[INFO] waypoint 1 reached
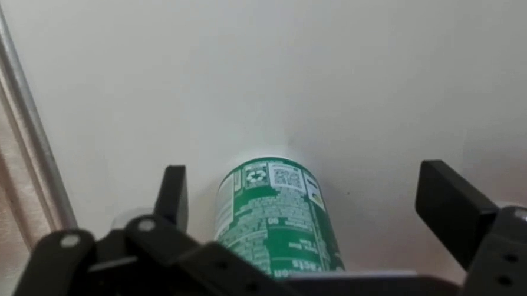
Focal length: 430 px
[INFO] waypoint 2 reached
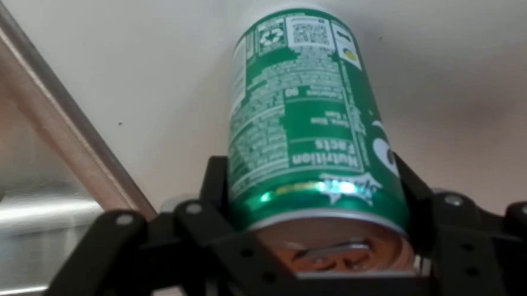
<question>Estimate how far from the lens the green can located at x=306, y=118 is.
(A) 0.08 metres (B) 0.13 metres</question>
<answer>B</answer>
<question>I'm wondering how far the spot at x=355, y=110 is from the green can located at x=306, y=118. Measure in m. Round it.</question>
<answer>0.02 metres</answer>
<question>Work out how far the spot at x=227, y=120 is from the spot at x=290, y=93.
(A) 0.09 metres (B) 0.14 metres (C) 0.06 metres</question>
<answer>A</answer>
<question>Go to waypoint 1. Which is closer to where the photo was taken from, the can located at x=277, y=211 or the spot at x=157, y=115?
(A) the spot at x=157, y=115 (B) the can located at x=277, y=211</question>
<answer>B</answer>
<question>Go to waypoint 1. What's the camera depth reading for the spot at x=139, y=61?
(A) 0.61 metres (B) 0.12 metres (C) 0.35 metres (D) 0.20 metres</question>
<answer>D</answer>
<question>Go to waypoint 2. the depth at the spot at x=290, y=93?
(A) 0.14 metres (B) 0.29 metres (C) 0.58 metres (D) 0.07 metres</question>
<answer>A</answer>
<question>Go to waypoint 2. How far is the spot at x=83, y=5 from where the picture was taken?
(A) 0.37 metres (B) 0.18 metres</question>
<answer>B</answer>
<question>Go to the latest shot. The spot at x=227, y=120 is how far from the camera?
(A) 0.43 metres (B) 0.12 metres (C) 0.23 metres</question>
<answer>C</answer>
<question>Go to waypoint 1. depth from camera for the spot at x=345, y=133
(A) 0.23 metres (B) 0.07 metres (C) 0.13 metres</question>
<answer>A</answer>
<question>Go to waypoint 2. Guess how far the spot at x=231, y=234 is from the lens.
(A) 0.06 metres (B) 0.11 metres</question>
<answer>B</answer>
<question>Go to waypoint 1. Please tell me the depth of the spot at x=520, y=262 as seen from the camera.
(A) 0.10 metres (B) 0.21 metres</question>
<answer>A</answer>
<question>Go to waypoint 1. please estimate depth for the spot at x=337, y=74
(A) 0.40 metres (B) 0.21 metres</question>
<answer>B</answer>
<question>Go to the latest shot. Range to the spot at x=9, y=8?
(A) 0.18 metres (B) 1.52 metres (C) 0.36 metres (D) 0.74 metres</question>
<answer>A</answer>
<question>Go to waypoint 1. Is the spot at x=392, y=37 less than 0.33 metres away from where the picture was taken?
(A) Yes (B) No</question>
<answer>A</answer>
